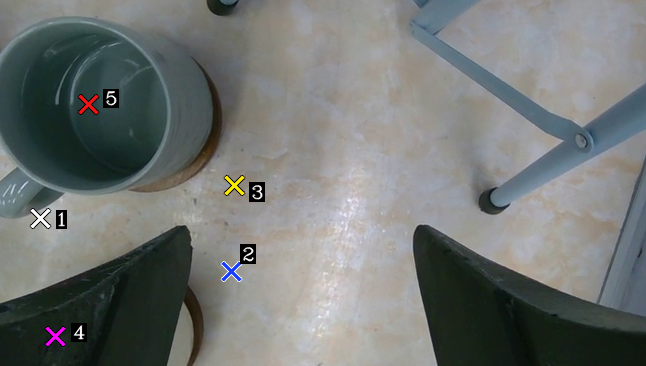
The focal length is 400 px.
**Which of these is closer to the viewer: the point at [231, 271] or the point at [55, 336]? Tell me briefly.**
The point at [55, 336] is in front.

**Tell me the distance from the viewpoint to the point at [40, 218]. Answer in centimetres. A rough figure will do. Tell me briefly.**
About 29 cm from the camera.

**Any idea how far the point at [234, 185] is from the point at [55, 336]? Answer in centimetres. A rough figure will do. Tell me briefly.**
The distance is about 24 cm.

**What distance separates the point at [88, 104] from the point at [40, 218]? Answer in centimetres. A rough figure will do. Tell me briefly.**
It's about 10 cm.

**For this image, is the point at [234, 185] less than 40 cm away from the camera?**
yes

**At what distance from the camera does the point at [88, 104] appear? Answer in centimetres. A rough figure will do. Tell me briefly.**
27 cm or so.

